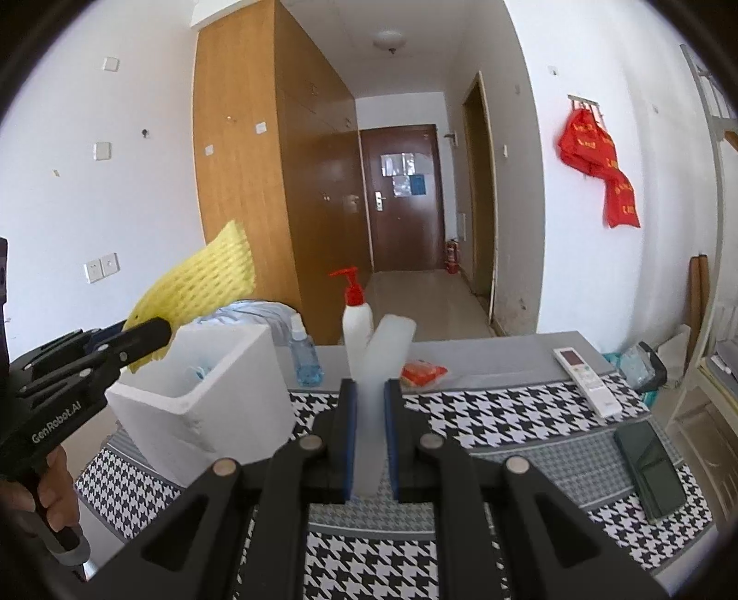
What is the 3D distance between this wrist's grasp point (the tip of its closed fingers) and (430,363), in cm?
34.5

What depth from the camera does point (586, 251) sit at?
1075 mm

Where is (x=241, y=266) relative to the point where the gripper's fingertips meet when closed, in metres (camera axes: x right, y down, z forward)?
(-0.072, -0.063, 0.016)

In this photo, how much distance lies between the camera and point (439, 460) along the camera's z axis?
0.229ft

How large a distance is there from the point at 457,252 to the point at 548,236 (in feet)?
8.112

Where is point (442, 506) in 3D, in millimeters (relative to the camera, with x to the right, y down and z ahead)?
(17, 46, 54)

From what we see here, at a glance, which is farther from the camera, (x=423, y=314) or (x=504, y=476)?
(x=423, y=314)

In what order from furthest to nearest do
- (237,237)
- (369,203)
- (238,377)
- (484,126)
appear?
(369,203) > (484,126) > (238,377) > (237,237)

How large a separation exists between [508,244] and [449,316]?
0.936 metres

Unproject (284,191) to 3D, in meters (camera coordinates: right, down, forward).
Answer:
(-0.433, -0.628, 1.303)

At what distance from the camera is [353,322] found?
393 millimetres

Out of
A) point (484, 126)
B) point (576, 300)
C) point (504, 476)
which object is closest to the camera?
point (504, 476)

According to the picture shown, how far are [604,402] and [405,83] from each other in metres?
3.765

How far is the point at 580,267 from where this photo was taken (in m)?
1.111

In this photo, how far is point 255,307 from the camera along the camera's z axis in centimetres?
148.2

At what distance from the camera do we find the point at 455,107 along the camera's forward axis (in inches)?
95.06

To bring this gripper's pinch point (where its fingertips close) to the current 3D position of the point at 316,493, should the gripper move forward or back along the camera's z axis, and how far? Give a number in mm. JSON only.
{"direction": "back", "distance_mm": 64}

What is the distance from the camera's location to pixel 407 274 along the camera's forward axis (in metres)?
3.751

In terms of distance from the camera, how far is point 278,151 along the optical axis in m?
1.217

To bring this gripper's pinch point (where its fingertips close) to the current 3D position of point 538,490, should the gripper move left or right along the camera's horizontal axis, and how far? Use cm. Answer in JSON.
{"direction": "right", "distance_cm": 4.3}

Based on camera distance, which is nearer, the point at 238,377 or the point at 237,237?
the point at 237,237

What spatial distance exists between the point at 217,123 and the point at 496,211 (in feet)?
6.276

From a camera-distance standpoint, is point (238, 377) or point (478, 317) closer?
point (238, 377)

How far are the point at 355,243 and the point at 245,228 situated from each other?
1.653m

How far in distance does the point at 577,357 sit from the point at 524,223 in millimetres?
1194

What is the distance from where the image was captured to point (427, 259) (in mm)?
3799

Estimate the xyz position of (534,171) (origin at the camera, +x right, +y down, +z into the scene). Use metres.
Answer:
(0.806, -0.697, 1.079)
